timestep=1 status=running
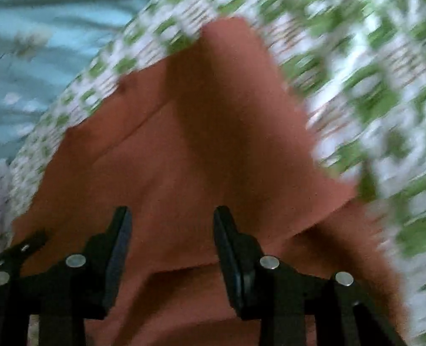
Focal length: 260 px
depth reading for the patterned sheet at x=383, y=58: 0.155 m
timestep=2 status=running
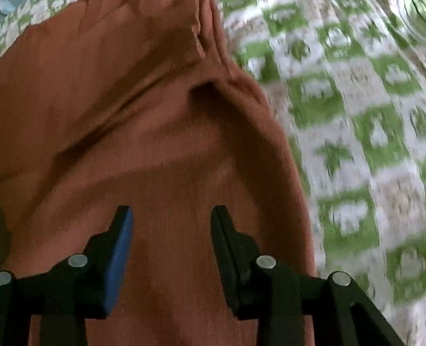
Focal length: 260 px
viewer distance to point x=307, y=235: 0.143 m
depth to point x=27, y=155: 0.249 m
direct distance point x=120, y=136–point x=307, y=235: 0.168 m
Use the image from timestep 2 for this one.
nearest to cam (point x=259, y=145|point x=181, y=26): point x=259, y=145
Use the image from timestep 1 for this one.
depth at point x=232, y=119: 0.213 m
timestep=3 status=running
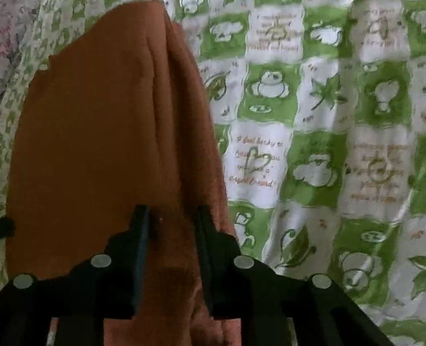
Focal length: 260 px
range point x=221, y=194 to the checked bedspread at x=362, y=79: 0.113 m
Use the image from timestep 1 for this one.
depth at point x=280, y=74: 0.207 m
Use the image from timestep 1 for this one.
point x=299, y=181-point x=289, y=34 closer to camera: point x=299, y=181
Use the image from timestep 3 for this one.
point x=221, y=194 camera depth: 0.139 m
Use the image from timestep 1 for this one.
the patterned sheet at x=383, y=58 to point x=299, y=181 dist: 0.120 m
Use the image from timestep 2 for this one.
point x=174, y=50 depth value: 0.210 m
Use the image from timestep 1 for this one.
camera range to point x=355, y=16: 0.169 m
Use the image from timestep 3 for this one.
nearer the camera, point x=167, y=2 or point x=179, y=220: point x=179, y=220
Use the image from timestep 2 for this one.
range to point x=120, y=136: 0.214 m
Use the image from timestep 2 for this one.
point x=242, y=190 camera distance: 0.170 m
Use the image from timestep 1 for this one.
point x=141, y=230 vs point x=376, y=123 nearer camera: point x=376, y=123
